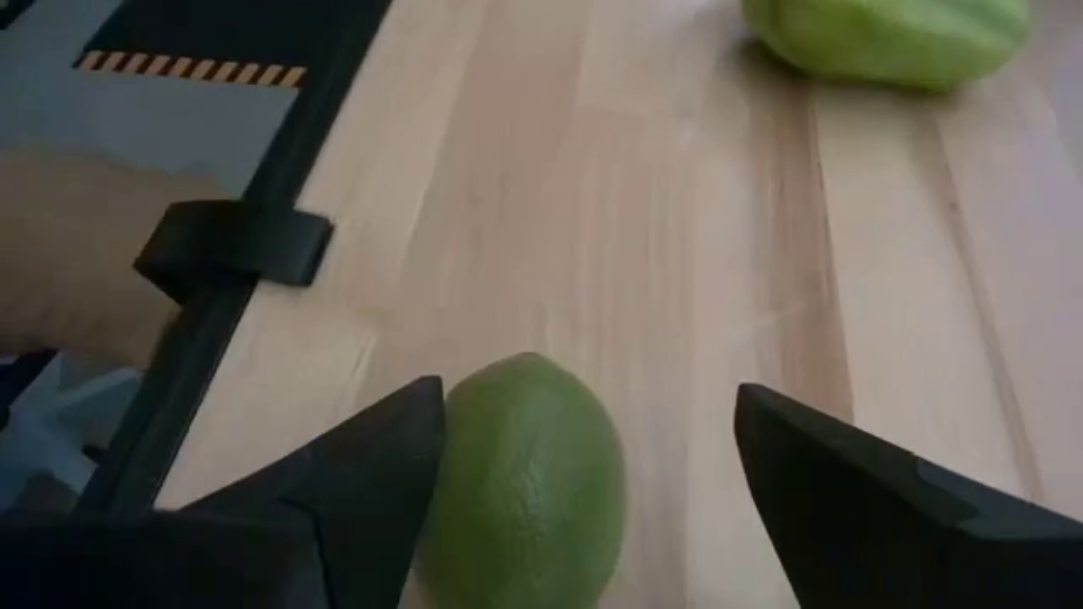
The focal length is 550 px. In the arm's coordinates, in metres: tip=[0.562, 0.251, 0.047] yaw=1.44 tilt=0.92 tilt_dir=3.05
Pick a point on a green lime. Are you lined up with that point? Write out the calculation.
Green lime: at (527, 482)
Going straight down, the gripper lands at: (596, 405)
Offset right in the image ≈ -0.013 m
Offset up in the image ≈ -0.018 m
Image right, in the arm's axes = (cos(yaw), sin(yaw)) = (cos(1.44), sin(1.44)) = (0.130, 0.991)
Image up, in the arm's axes = (-sin(yaw), cos(yaw)) = (-0.991, 0.130)
Move = offset right * image right + offset up * image up = -0.013 * (0.130, 0.991) + (-0.018) * (-0.991, 0.130) = (0.016, -0.015) m
Target = tip + move = (0.562, 0.251) + (0.016, -0.015) = (0.578, 0.236) m
Length of the move = sqrt(0.016^2 + (-0.015)^2) = 0.022 m
Lined up (within 0.02 m)? 0.022 >= 0.02, so no
